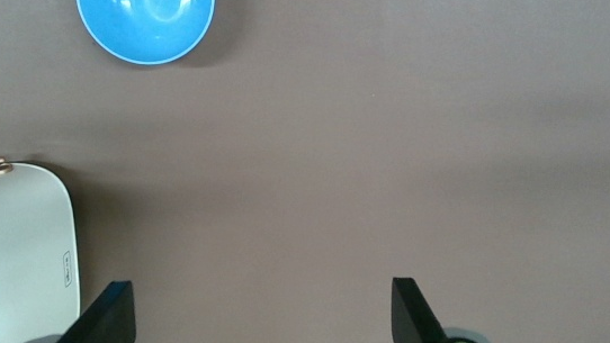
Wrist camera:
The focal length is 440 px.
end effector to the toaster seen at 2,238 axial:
21.6 cm.
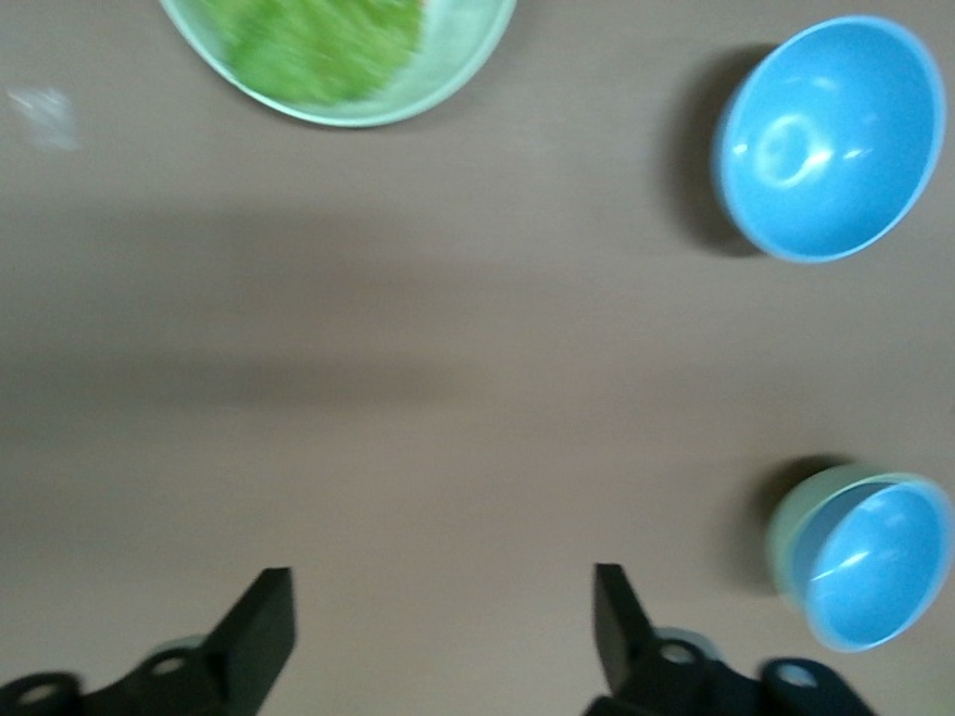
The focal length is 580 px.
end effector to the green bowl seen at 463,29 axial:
19.3 cm.
